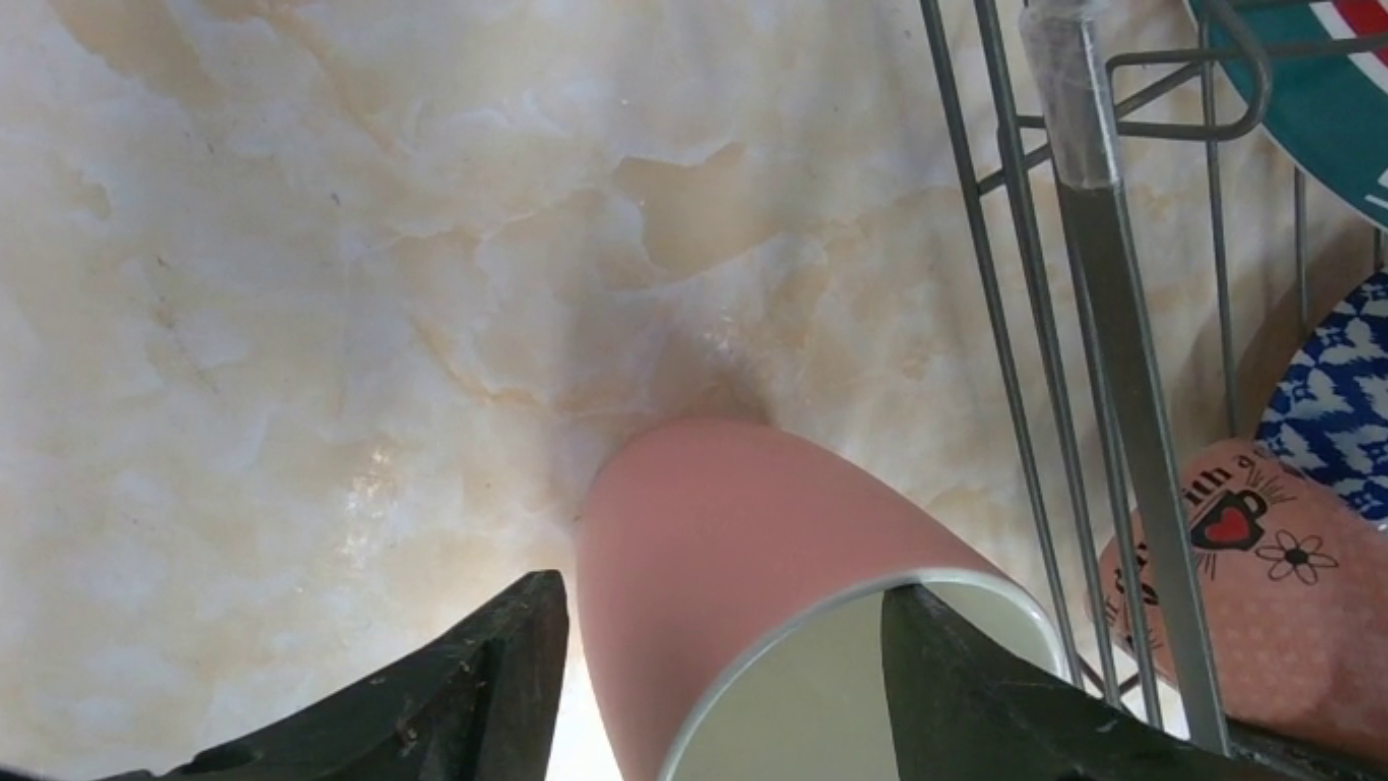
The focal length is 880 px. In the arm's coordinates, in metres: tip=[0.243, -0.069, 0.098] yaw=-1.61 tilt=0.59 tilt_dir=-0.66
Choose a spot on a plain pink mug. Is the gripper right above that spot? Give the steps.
Plain pink mug: pixel (736, 570)
Where the gripper would land: (711, 593)
Offset right in the picture ≈ 0.003 m
Offset up in the picture ≈ 0.006 m
Picture right, in the arm's axes = (cos(yaw), sin(yaw)) = (cos(-1.61), sin(-1.61)) = (-0.039, -0.999)
Picture up, in the arm's axes = (-sin(yaw), cos(yaw)) = (0.999, -0.039)
Move = offset right * picture right + offset up * picture up = 0.003 * (-0.039, -0.999) + 0.006 * (0.999, -0.039) = (0.006, -0.003) m
Goal = tip + move = (0.243, -0.069) + (0.006, -0.003) = (0.249, -0.072) m
Distance to move = sqrt(0.006^2 + (-0.003)^2) = 0.007 m
Lined up (within 0.02 m)? 0.007 < 0.02, so yes
